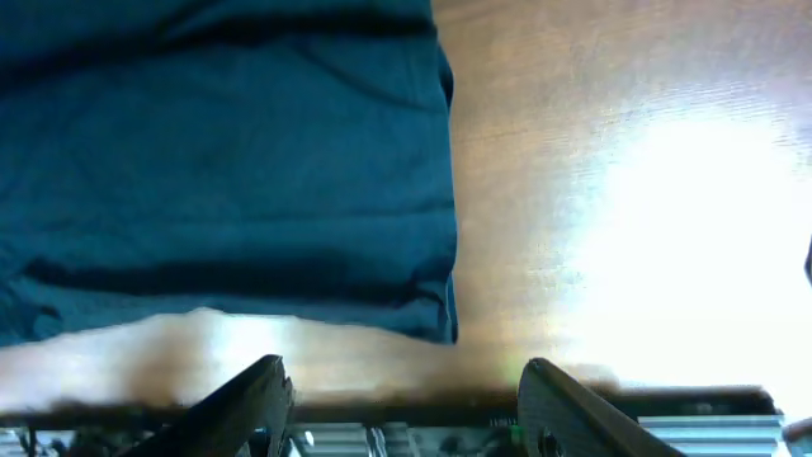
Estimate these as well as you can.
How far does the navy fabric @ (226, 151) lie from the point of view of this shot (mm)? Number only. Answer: 299
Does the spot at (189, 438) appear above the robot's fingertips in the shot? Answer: no
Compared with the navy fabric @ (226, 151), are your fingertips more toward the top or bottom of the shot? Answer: bottom
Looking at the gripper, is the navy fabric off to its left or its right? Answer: left
